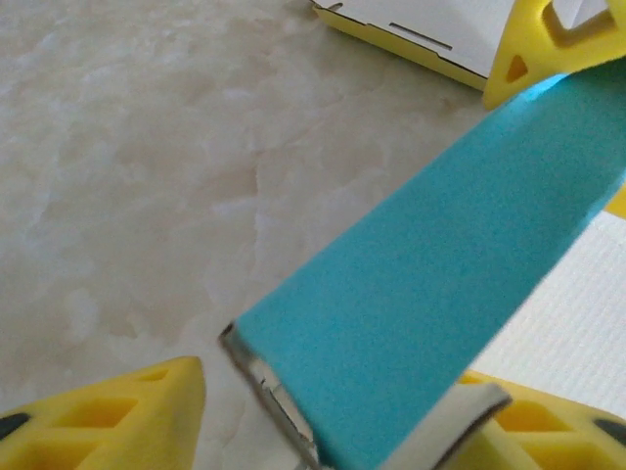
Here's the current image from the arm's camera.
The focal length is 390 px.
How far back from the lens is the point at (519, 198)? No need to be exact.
~6 centimetres
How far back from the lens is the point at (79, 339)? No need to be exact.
~18 centimetres
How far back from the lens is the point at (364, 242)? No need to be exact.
~6 centimetres
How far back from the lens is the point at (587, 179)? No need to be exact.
~7 centimetres
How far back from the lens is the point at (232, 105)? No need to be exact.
~25 centimetres
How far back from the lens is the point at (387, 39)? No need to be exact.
~25 centimetres
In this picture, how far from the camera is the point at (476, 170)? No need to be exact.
~7 centimetres
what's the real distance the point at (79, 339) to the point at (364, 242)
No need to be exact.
~17 centimetres
